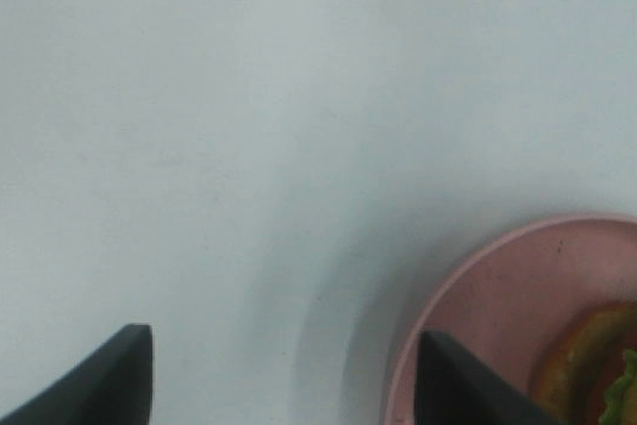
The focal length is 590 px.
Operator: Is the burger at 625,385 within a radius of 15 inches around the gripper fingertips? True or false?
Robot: True
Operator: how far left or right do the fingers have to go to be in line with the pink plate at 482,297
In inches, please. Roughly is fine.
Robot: right by 3
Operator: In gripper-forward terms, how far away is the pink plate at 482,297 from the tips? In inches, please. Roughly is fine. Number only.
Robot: 5
